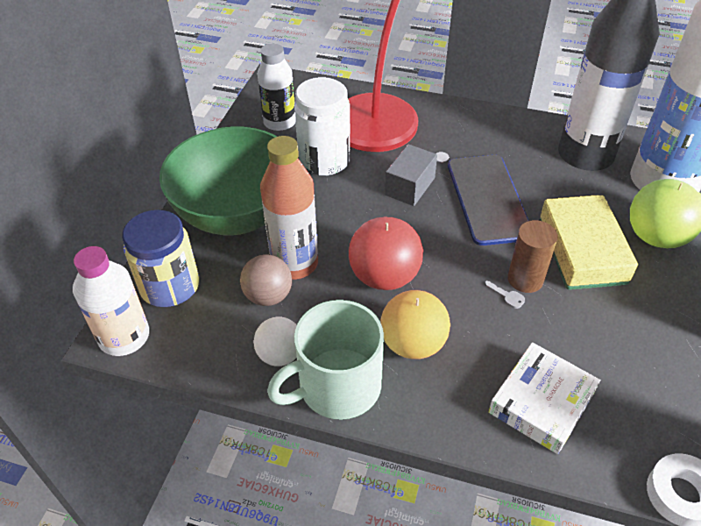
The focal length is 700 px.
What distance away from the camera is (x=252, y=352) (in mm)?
748

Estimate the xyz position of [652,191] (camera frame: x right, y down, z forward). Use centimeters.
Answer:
(34.7, -8.2, 80.7)

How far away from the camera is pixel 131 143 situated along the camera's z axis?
1070mm

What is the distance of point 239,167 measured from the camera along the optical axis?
0.91 meters

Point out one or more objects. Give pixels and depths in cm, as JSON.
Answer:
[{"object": "ball", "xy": [276, 341], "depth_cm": 70.2}, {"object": "jar", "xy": [160, 258], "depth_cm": 72.8}, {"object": "mug", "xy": [336, 349], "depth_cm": 74.5}, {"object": "box", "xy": [410, 174], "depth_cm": 86.9}]

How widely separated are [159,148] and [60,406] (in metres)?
0.43

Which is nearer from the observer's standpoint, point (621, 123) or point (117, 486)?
point (621, 123)

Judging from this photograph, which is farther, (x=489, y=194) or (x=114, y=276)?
(x=489, y=194)

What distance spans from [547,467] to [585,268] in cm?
23.2

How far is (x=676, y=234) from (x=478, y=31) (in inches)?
49.31

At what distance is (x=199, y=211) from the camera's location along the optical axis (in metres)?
0.88

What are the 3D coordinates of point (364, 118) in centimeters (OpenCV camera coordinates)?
(1.9, -20.2, 98.2)

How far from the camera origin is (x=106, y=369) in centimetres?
73.6

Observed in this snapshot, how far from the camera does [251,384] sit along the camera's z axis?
2.371ft

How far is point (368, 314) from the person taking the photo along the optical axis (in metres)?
0.68

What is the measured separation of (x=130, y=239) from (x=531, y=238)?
0.42m

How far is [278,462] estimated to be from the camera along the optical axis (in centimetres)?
150.4

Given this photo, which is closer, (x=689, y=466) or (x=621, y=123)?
(x=689, y=466)
